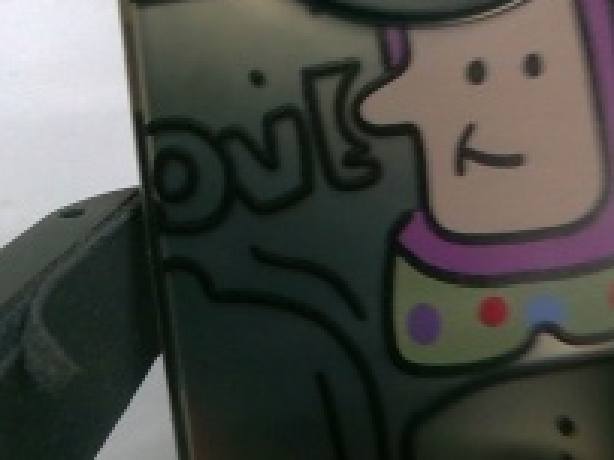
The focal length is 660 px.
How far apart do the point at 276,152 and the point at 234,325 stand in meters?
0.021

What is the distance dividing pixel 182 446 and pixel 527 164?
52 millimetres

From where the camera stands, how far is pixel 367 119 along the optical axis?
7.5 cm

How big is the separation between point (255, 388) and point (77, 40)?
14.6cm

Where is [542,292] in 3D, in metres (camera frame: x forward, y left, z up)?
(0.072, -0.027, -0.007)

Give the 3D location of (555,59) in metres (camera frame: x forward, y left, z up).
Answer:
(0.070, -0.028, 0.019)

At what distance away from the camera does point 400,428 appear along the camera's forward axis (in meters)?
0.077

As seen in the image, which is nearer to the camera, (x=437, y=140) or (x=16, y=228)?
(x=437, y=140)

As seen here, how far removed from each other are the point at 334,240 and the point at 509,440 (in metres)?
0.031

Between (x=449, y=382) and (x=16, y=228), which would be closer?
(x=449, y=382)

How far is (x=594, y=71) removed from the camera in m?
0.070

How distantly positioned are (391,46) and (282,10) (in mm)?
13

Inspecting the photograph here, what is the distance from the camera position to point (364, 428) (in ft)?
0.254

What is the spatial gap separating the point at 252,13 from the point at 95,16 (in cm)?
13.9

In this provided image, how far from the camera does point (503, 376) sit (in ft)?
0.242

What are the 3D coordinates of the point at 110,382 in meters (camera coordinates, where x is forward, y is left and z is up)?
(0.081, 0.022, -0.018)

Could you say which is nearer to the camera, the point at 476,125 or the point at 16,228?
the point at 476,125

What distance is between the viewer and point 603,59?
0.070 m

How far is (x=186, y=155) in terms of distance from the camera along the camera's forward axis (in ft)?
0.261

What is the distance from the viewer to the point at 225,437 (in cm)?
8.0

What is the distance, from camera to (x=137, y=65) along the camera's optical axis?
0.081 metres
